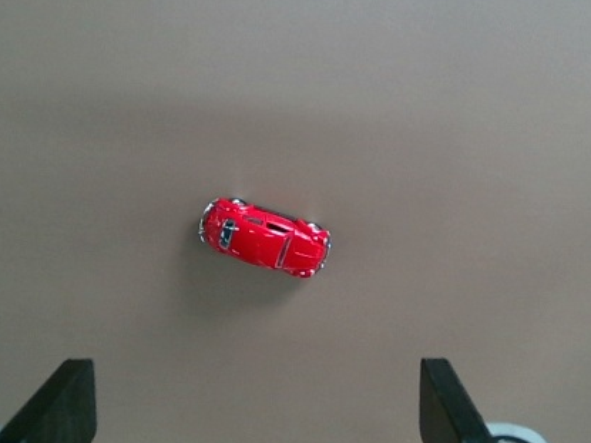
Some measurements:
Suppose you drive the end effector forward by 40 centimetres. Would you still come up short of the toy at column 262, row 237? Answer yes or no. No
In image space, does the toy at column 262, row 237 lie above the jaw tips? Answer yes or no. Yes
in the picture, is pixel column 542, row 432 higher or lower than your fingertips Lower
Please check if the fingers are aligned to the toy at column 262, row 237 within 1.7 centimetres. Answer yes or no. No
